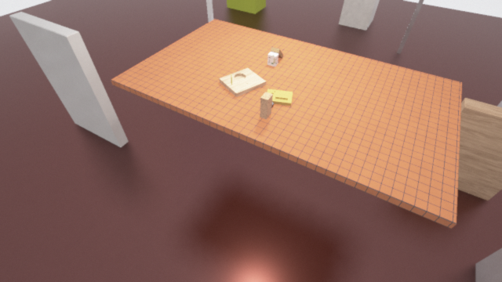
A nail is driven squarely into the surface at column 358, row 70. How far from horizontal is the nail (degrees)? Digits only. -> 90
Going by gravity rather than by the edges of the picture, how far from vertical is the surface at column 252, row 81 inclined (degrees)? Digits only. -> 89
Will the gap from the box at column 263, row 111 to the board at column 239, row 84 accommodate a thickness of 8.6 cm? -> Yes.
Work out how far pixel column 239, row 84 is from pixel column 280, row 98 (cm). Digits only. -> 18.8
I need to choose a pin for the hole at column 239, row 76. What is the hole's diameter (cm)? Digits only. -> 5.3
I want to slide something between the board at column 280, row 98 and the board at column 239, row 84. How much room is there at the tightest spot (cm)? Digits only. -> 4.3
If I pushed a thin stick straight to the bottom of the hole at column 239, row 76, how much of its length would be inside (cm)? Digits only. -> 1.4
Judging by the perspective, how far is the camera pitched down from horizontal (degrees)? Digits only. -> 46
